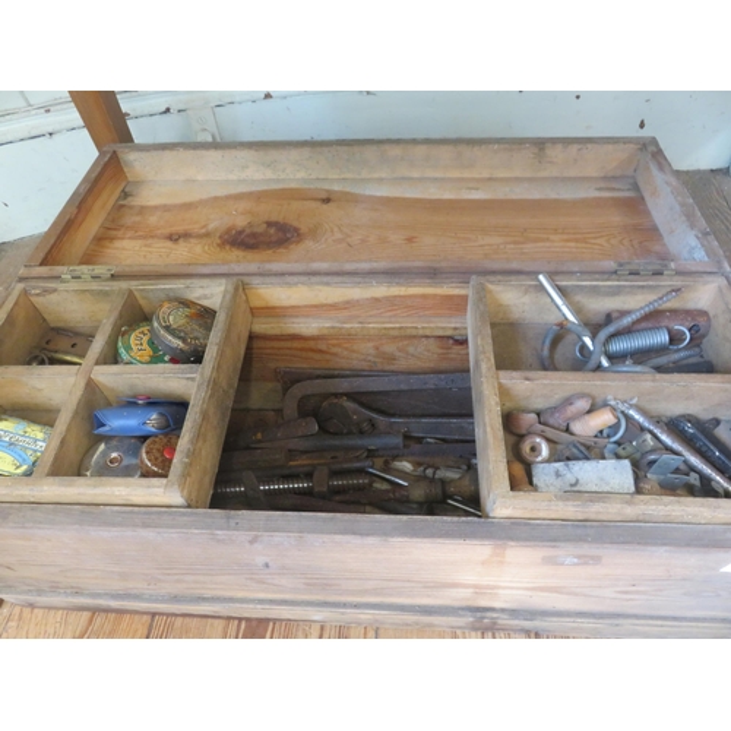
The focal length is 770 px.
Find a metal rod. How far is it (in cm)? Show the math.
Pixel: (566, 310)
Endpoints: (540, 274), (607, 364)
Span in the image = sqrt((607 - 540)^2 + (364 - 274)^2) = 112 px
Physical span ≈ 11.4 cm
Depth = focal length * physical span / span in the image = 770 * 11.4 / 112 = 78.4 cm
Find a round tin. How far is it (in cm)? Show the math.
Pixel: (183, 329)
Endpoints: (165, 301), (201, 360)
Span in the image = sqrt((201 - 165)^2 + (360 - 301)^2) = 69 px
Physical span ≈ 7.0 cm
Depth = focal length * physical span / span in the image = 770 * 7.0 / 69 = 78.1 cm
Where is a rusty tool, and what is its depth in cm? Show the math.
Pixel: (372, 386)
Endpoints: (284, 396), (470, 377)
Span in the image = sqrt((470 - 284)^2 + (396 - 377)^2) = 187 px
Physical span ≈ 22.0 cm
Depth = focal length * physical span / span in the image = 770 * 22.0 / 187 = 90.6 cm
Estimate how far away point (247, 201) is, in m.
0.97
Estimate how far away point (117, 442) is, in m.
0.75
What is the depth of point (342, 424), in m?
0.93
